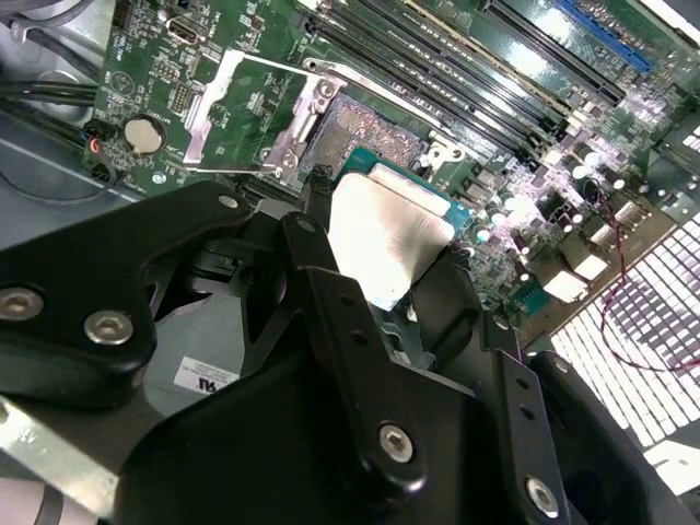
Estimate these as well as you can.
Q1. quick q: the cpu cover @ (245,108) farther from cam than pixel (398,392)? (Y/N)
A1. Y

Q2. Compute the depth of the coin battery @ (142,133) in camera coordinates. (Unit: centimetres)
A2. 24.1 cm

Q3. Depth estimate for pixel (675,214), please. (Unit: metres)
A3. 0.237 m

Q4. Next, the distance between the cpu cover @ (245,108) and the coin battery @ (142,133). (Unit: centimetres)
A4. 6.0 cm

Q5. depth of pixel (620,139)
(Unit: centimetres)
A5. 24.3 cm

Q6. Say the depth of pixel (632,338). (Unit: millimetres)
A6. 231 mm

